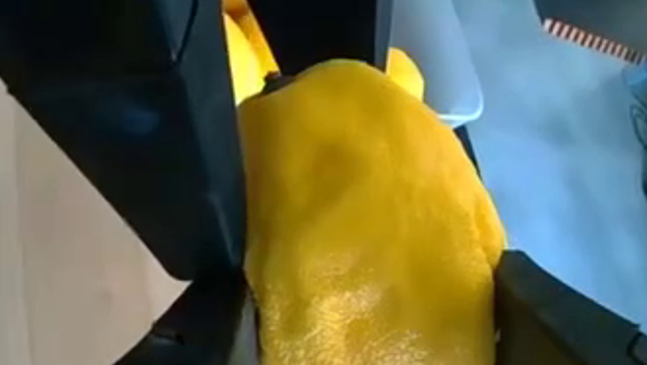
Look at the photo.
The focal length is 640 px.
Which is closest to the camera between the spot at pixel [485, 34] and the spot at pixel [269, 256]?
=> the spot at pixel [269, 256]
In this picture, how far from the camera is the spot at pixel [524, 344]?
=> 8.8 cm
From where the camera stands, is the spot at pixel [34, 311] or the spot at pixel [330, 311] closer?
=> the spot at pixel [330, 311]
Tell me how far into the scene the spot at pixel [397, 103] sits, measured from the camera.
=> 10.4 cm
For this image, determine the depth of the spot at pixel [265, 110].
=> 9.8 cm
